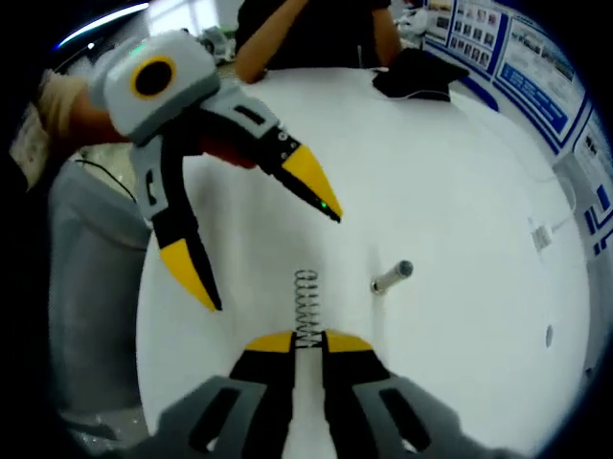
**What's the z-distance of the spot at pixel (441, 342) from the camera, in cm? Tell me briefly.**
Depth: 13.9 cm.

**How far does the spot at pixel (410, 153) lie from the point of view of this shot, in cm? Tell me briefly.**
It's about 23.9 cm away.

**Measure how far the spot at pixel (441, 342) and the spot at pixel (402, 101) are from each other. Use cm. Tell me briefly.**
Around 41.9 cm, point to point.

